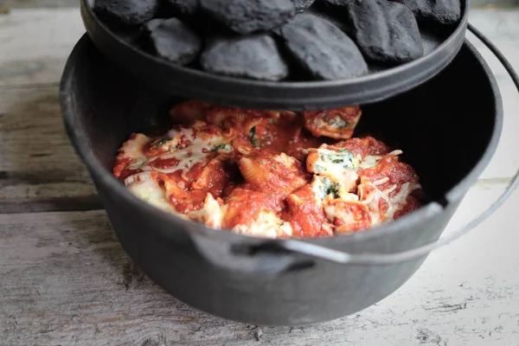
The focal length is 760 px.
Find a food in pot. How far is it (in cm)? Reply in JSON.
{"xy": [269, 170], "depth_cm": 56.1}
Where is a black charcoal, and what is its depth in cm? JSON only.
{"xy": [245, 58], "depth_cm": 44.4}
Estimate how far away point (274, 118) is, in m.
0.642
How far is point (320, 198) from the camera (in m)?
0.546
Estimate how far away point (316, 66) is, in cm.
44.6
